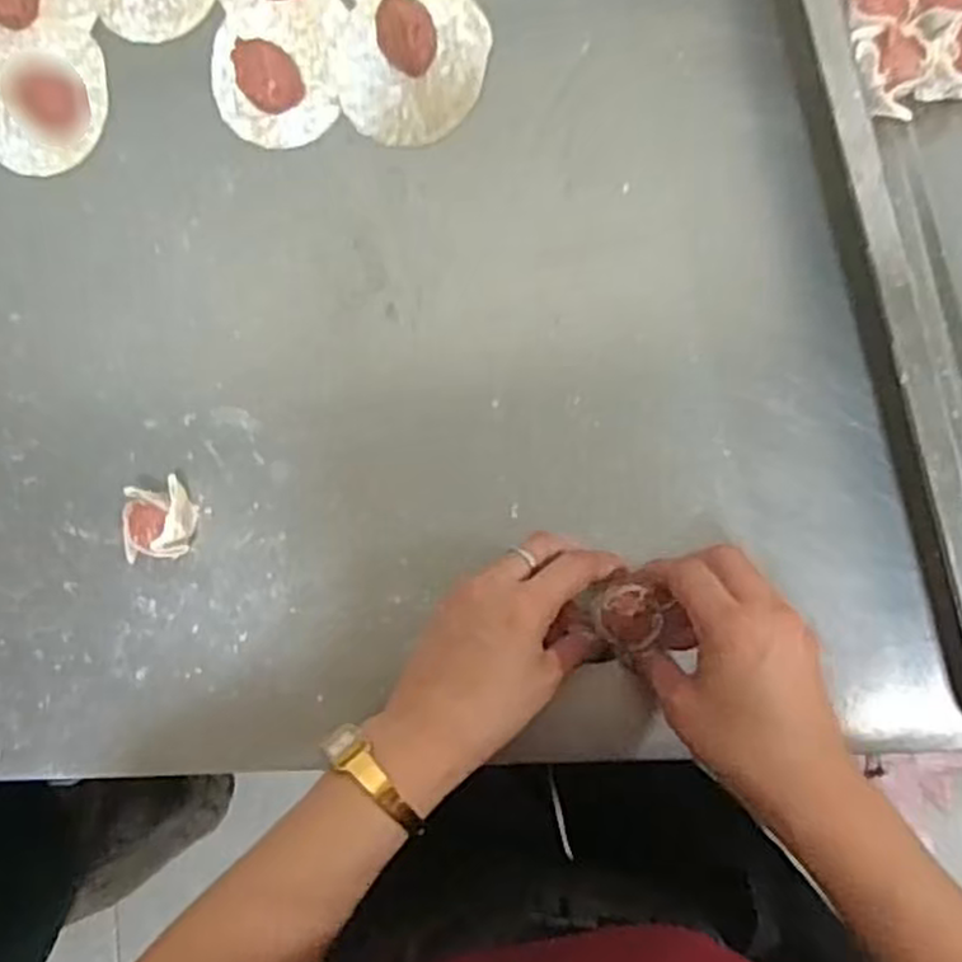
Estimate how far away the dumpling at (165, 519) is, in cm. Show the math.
Edge pixels: (169, 474), (169, 560)
Physical span ~ 4.7 cm
Apparent span = 560 - 474 = 86 px
Focal length ~ 920 px
Depth = focal length * physical span / apparent span = 920 * 4.7 / 86 = 50.3 cm
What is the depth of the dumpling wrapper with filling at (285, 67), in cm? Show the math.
Edge pixels: (273, 4), (273, 150)
Physical span ~ 7.9 cm
Apparent span = 150 - 4 = 146 px
Depth = focal length * physical span / apparent span = 920 * 7.9 / 146 = 49.8 cm
